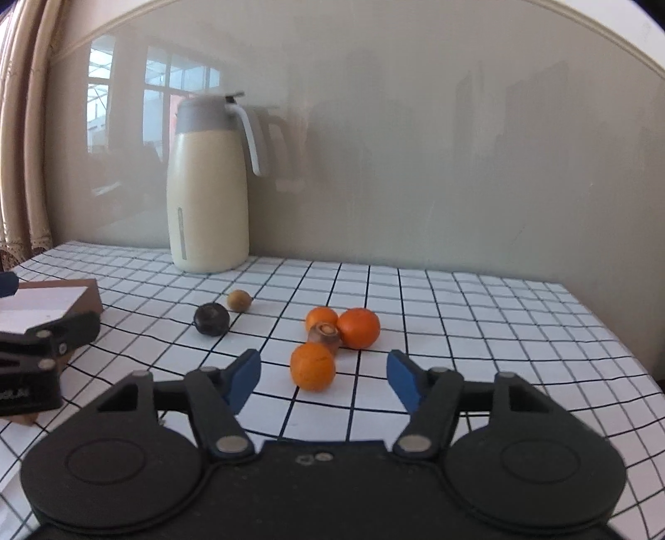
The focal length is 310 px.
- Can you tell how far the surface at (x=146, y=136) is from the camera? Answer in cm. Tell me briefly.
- Roughly 49.8 cm.
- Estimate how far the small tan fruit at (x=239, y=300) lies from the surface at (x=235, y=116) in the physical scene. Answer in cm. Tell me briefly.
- I'd say 27.8 cm.
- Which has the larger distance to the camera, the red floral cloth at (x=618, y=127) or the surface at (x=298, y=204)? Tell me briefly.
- No red floral cloth in view, so I can't say.
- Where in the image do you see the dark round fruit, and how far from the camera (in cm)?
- (x=211, y=319), 30.5 cm
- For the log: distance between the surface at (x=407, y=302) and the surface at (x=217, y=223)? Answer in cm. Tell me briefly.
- roughly 29.1 cm
